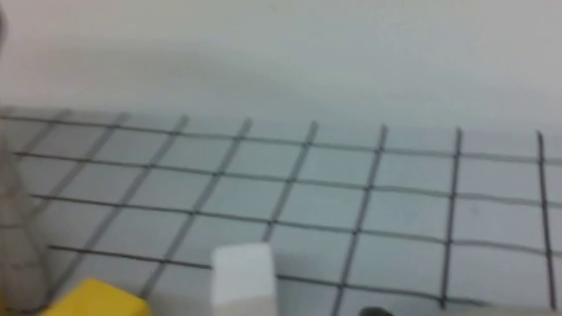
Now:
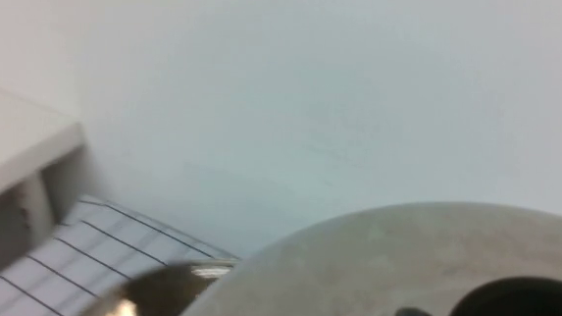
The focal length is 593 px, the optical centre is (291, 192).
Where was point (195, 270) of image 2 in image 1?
out of view
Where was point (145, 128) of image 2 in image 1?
out of view
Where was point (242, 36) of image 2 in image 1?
out of view
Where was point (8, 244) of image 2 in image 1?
out of view
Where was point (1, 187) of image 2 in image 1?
out of view
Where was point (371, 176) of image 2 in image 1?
out of view
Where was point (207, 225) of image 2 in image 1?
out of view
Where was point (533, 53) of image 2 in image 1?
out of view
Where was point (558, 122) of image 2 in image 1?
out of view
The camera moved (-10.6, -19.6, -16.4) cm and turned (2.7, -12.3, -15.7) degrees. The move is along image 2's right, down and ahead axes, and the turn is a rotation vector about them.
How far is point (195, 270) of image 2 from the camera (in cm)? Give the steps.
In image 1: out of view, so can't triangulate
Estimated depth ≈ 51.6 cm
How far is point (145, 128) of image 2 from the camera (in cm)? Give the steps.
In image 1: out of view, so can't triangulate
Estimated depth ≈ 73.1 cm
